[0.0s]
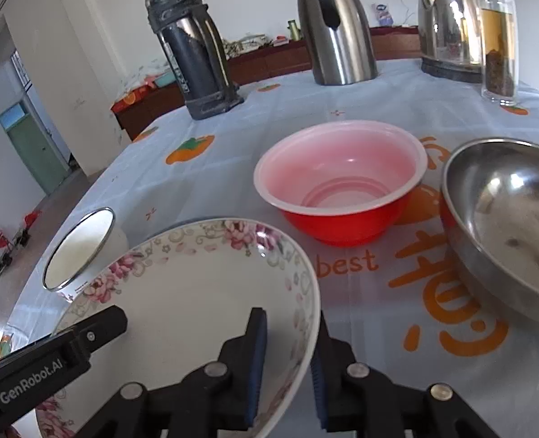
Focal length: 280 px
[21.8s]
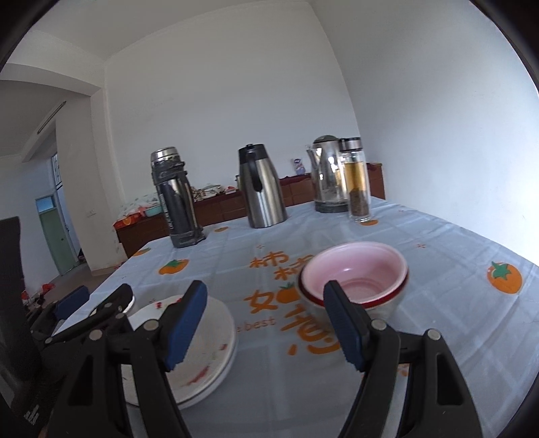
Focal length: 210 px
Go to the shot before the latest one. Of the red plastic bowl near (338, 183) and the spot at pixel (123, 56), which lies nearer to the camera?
the red plastic bowl near (338, 183)
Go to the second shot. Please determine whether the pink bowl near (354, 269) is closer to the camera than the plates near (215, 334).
no
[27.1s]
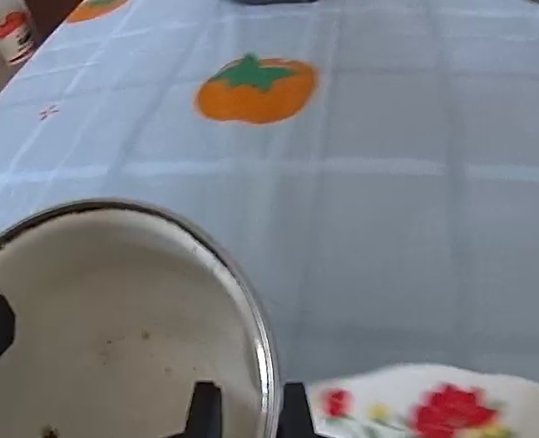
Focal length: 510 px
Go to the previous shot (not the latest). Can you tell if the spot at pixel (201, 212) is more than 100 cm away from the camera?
yes
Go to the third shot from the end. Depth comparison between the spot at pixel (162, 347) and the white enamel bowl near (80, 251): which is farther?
the white enamel bowl near (80, 251)
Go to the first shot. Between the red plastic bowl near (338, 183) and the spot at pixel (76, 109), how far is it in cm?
384.1 cm
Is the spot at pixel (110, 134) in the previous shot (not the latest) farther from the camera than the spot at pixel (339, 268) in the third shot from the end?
yes
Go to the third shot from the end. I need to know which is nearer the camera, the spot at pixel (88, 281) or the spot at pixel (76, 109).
the spot at pixel (88, 281)
